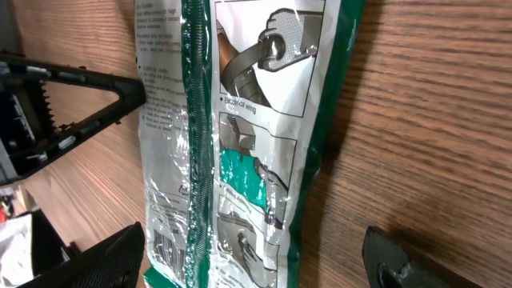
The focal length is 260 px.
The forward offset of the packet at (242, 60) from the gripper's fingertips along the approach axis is 3.5 cm.
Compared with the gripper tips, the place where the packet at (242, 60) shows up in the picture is higher.
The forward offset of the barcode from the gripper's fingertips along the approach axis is 6.1 cm.
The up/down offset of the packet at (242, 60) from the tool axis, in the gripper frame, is 5.8 cm up.
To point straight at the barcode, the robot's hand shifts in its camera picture down.
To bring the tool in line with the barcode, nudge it left.
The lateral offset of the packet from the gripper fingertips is 0.4 cm to the left.
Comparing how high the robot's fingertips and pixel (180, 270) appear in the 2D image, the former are higher.
